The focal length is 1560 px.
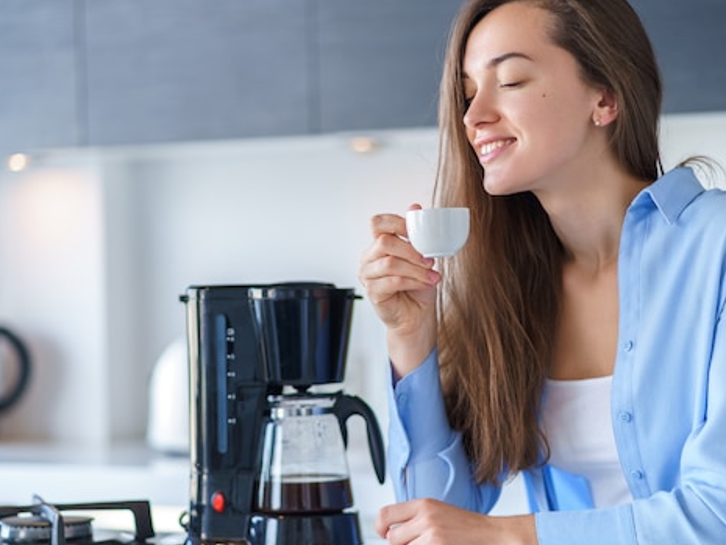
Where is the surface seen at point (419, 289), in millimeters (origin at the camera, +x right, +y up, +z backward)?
(67, -20, -1866)

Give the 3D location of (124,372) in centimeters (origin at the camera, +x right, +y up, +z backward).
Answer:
(-59, -25, -383)

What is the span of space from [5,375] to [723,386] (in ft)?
8.41

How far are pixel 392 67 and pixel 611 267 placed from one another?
1.28m

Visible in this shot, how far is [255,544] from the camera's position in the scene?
181 centimetres

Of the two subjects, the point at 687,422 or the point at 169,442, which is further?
the point at 169,442

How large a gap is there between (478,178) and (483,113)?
0.13 metres

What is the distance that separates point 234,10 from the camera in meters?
3.33

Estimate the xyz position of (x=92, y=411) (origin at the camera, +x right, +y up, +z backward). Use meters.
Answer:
(-0.66, -0.34, -3.80)

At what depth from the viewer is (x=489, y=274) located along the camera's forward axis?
2001 mm

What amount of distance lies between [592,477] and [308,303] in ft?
1.39

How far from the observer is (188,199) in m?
3.82

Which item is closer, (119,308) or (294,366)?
(294,366)

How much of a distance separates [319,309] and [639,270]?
1.24 ft

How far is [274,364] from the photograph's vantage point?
72.8 inches

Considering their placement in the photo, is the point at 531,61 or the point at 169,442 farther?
the point at 169,442

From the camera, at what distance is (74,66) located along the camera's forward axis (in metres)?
3.50

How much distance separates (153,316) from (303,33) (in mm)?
927

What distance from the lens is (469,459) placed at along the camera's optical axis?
1.96 metres

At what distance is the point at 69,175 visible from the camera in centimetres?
383

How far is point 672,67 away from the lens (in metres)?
2.96
